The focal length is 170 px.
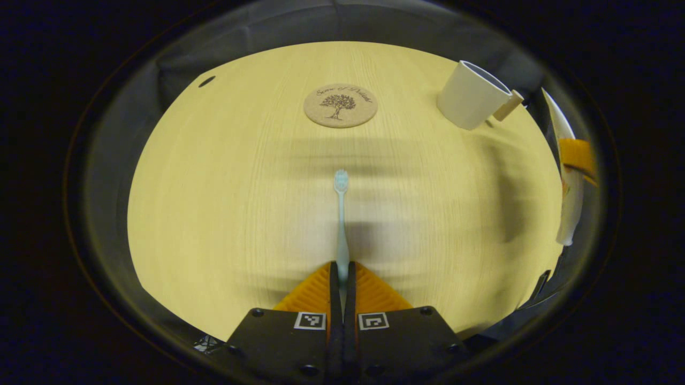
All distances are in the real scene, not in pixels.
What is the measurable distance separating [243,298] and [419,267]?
0.182 meters

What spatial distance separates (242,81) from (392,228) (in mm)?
363

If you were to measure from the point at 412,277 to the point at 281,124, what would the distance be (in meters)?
0.230

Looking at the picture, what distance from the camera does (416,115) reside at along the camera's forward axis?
0.590 ft

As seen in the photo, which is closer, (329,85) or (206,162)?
(206,162)

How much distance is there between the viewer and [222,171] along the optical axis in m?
0.156

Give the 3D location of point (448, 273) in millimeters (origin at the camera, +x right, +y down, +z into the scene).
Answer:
(109, 93, 132)

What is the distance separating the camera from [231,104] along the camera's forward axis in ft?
0.609

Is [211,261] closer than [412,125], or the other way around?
[211,261]

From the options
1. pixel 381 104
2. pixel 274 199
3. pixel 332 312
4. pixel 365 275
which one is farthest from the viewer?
pixel 381 104

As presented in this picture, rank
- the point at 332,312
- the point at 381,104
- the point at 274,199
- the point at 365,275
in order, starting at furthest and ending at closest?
the point at 381,104 > the point at 274,199 > the point at 365,275 > the point at 332,312

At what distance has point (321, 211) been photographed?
0.148 metres

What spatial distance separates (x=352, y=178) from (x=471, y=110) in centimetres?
18.3

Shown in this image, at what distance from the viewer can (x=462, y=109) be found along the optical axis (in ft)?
0.487

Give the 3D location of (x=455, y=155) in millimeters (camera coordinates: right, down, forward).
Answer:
(135, -53, 166)

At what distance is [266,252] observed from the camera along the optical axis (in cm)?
13.7

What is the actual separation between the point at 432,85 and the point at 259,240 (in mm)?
354

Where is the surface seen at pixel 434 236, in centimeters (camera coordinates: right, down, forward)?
(8.8, 4.7, 14.2)

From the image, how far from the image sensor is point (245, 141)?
6.55 inches

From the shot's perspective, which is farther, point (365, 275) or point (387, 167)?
point (387, 167)

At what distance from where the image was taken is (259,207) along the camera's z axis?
0.148 m

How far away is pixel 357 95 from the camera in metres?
0.184
